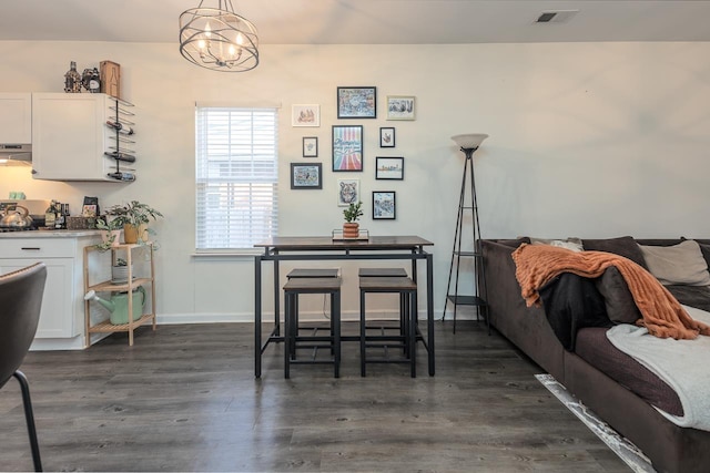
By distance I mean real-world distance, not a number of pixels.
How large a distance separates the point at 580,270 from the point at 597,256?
5.7 inches

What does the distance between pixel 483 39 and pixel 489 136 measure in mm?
930

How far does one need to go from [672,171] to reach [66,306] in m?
5.71

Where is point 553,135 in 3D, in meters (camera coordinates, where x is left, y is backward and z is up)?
(-2.00, -3.45, 1.02)

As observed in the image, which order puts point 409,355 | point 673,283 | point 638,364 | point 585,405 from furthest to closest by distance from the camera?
point 673,283, point 409,355, point 585,405, point 638,364

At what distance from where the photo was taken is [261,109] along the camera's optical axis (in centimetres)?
339

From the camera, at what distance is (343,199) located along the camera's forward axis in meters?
3.44

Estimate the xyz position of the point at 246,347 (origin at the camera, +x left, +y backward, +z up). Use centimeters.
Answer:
(88, -277, -90)

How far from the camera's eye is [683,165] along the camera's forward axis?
3.47m

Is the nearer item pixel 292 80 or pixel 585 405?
pixel 585 405

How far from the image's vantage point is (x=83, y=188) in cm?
333

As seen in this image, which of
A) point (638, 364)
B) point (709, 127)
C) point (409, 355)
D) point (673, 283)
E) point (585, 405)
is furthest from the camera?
point (709, 127)

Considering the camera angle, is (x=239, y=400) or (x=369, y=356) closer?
(x=239, y=400)

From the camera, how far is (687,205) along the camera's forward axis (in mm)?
3480

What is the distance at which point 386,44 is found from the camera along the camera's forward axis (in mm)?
3387

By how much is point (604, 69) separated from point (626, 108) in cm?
45

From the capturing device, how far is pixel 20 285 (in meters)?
0.96

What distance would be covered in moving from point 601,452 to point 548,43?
11.7 feet

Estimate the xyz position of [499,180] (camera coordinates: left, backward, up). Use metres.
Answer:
(-1.47, -3.46, 0.57)

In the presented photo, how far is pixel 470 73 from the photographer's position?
135 inches

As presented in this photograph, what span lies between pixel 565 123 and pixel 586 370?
2.64 meters

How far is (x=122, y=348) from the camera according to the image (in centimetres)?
277

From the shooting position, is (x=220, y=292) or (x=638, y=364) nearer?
(x=638, y=364)
